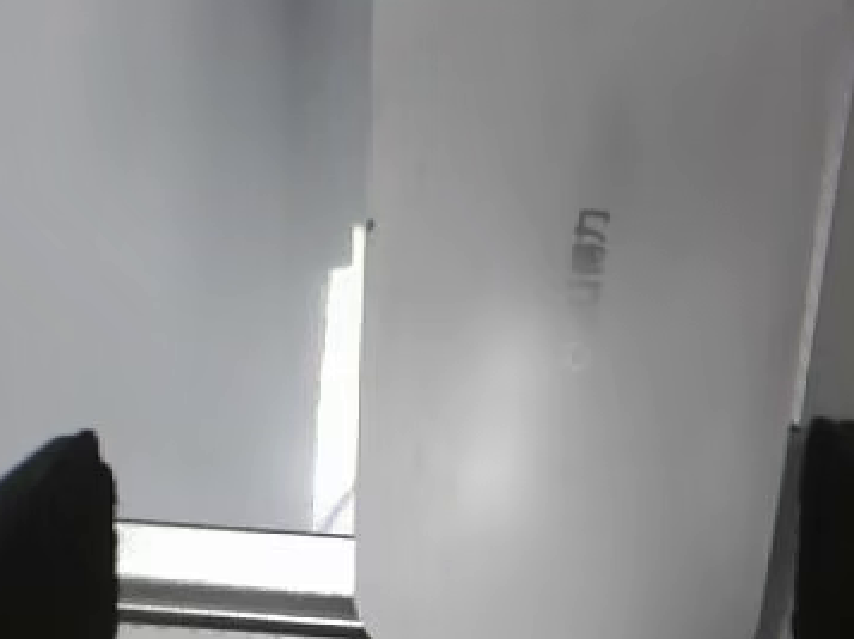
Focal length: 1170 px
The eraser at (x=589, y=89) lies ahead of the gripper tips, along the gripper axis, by 55mm.
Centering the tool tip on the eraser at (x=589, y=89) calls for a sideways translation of 20mm to the right.
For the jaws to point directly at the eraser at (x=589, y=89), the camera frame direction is up.
